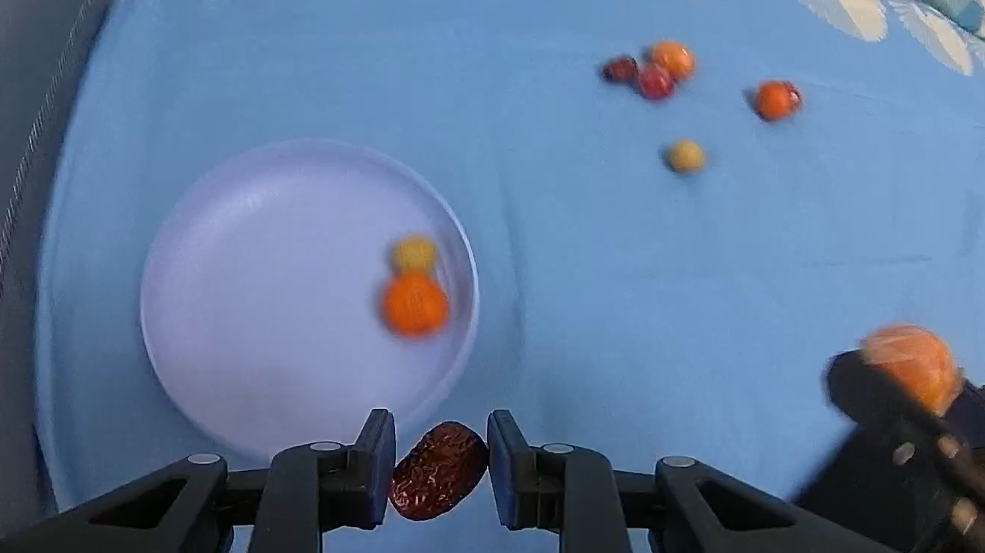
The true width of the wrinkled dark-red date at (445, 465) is 0.8 in.
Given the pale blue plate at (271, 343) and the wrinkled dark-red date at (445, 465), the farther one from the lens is the pale blue plate.
